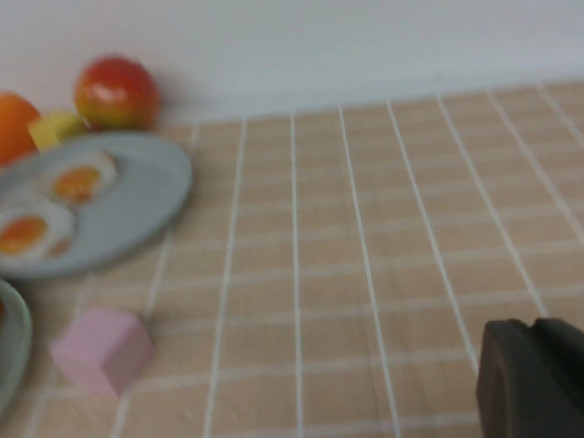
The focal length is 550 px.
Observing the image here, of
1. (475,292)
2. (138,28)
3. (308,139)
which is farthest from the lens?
(138,28)

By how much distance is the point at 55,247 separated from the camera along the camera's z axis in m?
0.411

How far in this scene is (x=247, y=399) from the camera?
292mm

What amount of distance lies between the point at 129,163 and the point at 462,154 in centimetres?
28.8

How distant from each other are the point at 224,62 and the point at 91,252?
257 millimetres

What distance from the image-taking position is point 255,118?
0.547 m

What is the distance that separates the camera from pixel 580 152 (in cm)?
43.4

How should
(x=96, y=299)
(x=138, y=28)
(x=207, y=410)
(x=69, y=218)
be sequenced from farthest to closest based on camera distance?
(x=138, y=28), (x=69, y=218), (x=96, y=299), (x=207, y=410)

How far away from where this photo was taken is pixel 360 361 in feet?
0.995

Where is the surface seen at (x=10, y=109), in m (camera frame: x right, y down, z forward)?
(-0.255, -0.099, 0.511)

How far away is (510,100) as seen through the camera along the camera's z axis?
0.513 meters

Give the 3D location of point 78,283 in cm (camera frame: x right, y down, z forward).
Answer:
(-14.8, 4.4, 38.6)

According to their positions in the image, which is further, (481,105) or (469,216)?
(481,105)

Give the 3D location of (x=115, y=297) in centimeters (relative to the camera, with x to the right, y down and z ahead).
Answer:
(-11.7, 5.2, 36.9)

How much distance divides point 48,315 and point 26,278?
40 mm

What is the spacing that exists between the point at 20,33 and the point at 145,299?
1.130ft

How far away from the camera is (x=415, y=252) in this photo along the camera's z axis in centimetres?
36.8

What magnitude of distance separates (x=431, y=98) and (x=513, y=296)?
10.34 inches

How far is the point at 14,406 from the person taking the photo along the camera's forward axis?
12.16 inches

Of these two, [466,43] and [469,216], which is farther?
[466,43]

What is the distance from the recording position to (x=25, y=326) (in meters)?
0.334

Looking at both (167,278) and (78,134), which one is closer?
(167,278)

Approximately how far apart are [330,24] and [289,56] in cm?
5.2
